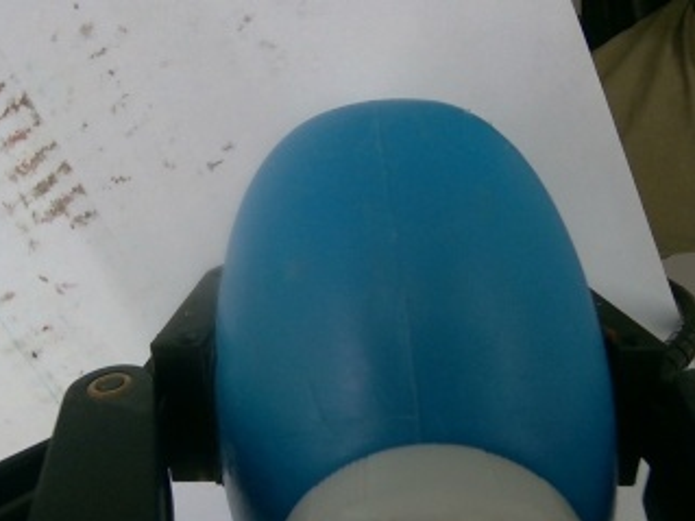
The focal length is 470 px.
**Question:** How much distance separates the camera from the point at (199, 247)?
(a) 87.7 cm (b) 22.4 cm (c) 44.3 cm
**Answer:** (b)

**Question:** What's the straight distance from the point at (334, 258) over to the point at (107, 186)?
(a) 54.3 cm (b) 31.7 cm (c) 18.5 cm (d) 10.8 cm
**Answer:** (c)

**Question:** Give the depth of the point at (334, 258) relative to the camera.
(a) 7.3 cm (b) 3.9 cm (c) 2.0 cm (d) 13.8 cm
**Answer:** (a)

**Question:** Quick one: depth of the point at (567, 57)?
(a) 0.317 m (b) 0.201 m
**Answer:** (b)

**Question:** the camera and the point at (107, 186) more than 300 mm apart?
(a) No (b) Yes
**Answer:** (a)

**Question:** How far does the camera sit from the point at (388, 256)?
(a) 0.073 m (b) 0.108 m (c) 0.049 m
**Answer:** (a)

